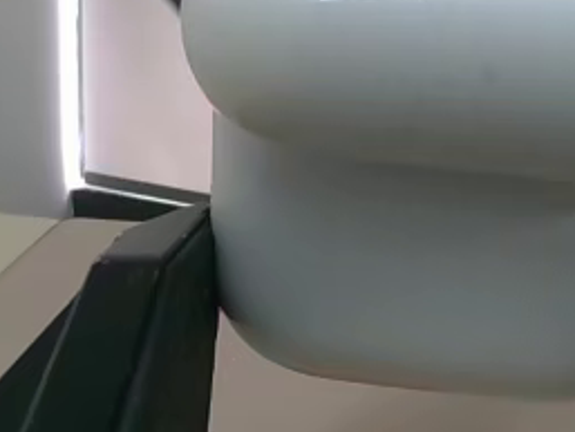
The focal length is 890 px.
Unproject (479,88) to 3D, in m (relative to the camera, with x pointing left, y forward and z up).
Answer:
(-0.016, 0.073, 0.011)

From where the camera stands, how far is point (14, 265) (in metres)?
0.676

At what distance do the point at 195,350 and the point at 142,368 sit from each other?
0.072 feet

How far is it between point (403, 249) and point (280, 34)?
0.026 meters

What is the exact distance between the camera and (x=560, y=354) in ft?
0.289

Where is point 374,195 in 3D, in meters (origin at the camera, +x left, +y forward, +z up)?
(-0.009, 0.087, 0.002)

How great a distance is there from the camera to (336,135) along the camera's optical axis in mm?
80

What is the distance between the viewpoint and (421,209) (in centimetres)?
8.7

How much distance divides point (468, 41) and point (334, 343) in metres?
0.038

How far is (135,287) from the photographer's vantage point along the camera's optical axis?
0.267ft

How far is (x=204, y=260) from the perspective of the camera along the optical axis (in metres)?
0.097

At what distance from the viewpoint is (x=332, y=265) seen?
0.091 m

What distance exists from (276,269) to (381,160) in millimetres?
18

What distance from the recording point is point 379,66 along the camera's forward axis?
0.246ft

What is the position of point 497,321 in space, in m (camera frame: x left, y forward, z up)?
(-0.022, 0.090, -0.011)

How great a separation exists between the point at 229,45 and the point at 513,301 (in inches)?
1.50

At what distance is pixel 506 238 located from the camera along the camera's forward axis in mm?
87
